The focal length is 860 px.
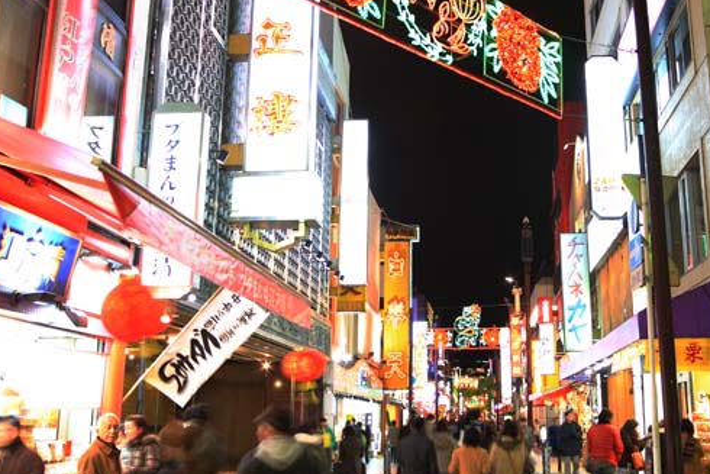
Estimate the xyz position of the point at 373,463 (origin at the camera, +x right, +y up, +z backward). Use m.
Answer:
(0.94, -10.45, -40.37)

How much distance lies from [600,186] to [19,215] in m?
14.8

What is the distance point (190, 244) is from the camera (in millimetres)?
10980

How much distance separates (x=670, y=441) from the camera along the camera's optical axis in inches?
384

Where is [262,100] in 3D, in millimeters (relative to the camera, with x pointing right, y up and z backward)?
(-1841, 2802, -17737)

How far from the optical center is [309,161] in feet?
57.7

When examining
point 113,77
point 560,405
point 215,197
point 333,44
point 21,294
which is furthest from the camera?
point 560,405

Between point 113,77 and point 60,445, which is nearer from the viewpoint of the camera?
point 60,445

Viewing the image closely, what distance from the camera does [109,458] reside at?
8.71 m

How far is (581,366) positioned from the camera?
2448 centimetres

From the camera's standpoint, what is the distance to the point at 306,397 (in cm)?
3155

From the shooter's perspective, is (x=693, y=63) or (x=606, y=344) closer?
(x=693, y=63)

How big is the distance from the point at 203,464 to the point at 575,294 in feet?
85.5

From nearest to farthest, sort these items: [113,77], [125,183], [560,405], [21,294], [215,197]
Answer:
[125,183] → [21,294] → [113,77] → [215,197] → [560,405]

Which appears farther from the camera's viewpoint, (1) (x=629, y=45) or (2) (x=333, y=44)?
(2) (x=333, y=44)

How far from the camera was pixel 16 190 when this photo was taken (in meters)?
10.7

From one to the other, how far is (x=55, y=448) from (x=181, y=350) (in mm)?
3728

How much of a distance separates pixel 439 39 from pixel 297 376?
29.0 feet

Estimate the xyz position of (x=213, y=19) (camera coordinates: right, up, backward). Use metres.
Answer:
(-3.26, 5.12, -20.37)

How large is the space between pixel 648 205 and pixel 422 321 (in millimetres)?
55057

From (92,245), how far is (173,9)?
6.34 m

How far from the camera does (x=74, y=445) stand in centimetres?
1380

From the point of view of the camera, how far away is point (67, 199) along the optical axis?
11393 millimetres
